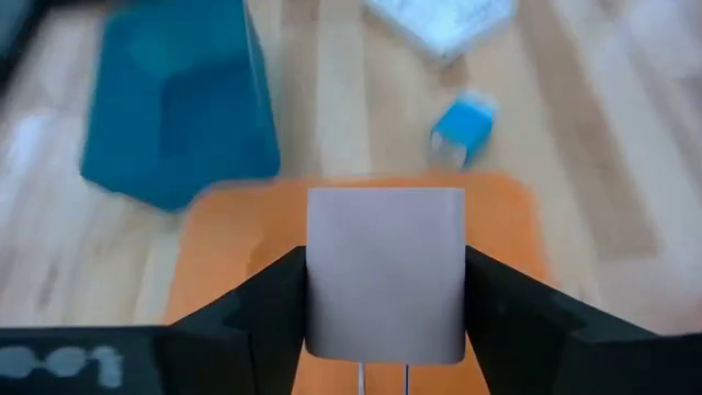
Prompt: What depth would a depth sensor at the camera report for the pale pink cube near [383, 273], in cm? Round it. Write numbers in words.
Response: nine centimetres

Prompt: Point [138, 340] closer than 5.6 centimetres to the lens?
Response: yes

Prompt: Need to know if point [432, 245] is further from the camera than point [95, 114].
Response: no

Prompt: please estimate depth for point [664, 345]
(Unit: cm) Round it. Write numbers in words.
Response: four centimetres

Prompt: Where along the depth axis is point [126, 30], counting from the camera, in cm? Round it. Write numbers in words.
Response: thirty-two centimetres

